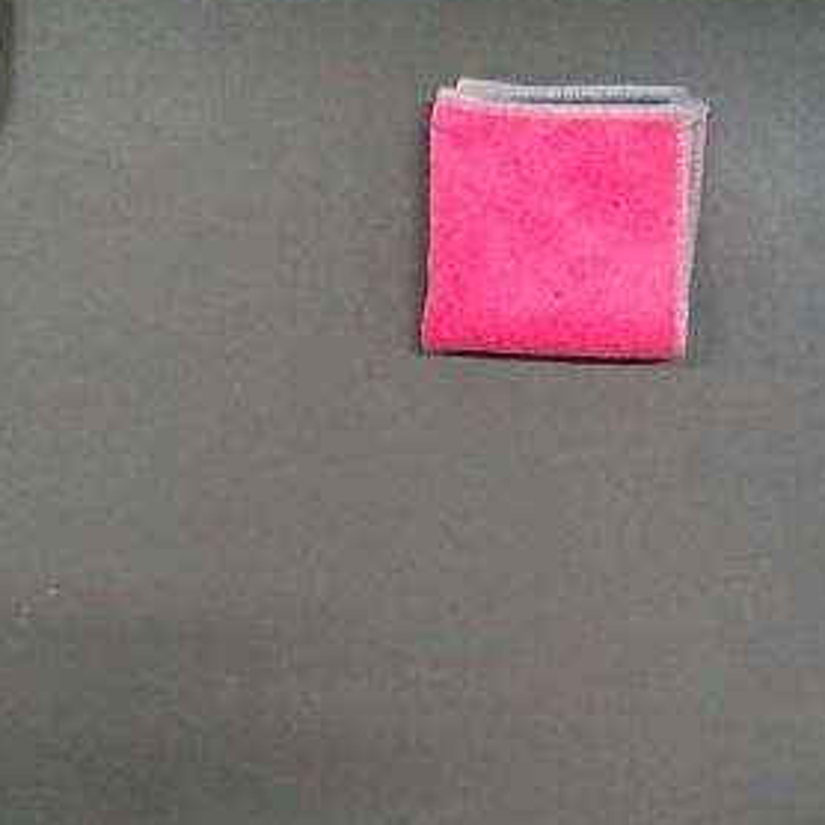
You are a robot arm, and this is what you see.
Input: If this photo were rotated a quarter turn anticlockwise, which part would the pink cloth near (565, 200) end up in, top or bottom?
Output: Top.
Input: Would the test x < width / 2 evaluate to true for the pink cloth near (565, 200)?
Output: No.
